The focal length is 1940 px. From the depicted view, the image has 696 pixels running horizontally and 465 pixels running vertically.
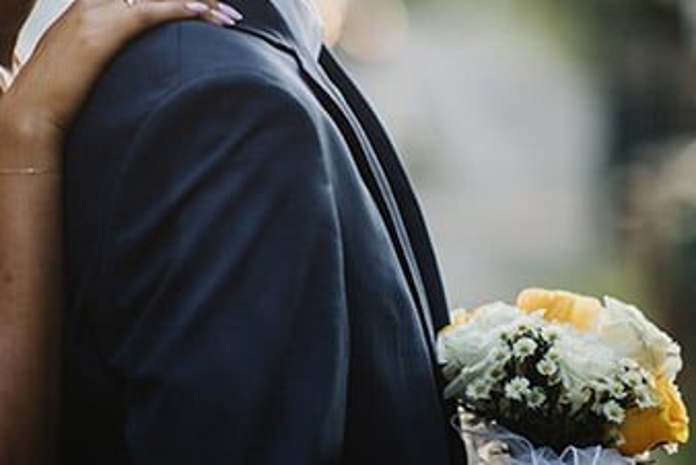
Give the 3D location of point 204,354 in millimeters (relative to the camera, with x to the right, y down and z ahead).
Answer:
(-160, 136, 2166)

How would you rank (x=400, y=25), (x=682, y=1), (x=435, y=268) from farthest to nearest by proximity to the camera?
(x=400, y=25) → (x=682, y=1) → (x=435, y=268)

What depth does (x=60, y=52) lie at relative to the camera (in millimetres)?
2414

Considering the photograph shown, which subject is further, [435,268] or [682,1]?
[682,1]

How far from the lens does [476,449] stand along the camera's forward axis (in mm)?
2632

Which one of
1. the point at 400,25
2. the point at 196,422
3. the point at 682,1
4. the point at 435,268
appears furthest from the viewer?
the point at 400,25

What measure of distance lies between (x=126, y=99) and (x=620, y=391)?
751 mm

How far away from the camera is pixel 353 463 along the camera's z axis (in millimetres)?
2357

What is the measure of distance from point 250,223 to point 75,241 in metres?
0.33

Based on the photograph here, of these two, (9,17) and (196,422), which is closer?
(196,422)

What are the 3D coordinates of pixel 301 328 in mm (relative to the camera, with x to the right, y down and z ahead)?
(-53, 108, 2195)

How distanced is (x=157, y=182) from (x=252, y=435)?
32 centimetres

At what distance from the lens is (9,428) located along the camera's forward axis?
2.42 metres

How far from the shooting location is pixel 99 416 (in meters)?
2.43

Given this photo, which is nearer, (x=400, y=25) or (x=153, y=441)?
(x=153, y=441)

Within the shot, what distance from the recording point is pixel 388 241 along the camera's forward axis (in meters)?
2.41

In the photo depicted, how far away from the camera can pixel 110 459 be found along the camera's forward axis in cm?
243

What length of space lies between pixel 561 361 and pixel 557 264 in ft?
58.3

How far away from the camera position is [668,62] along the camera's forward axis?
76.5ft

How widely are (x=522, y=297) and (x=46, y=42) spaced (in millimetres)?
786

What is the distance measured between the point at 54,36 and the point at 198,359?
53cm

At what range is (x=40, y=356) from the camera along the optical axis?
243 centimetres

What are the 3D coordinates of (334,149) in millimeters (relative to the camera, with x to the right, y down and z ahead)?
(-16, -102, 2362)
